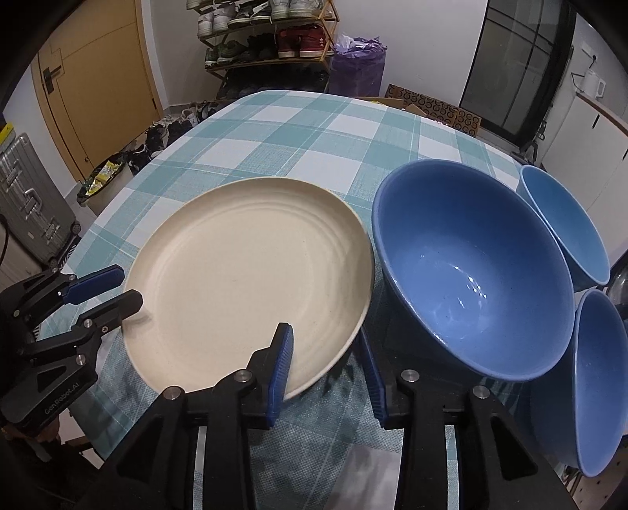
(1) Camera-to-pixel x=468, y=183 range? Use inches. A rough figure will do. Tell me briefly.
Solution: Pixel x=468, y=183 sits 7 inches from the camera.
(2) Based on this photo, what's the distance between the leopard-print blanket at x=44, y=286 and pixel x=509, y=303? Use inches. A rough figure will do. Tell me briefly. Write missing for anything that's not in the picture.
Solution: missing
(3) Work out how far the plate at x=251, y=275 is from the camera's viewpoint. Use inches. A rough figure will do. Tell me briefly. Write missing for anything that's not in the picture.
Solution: The distance between the lens and the plate at x=251, y=275 is 7 inches.
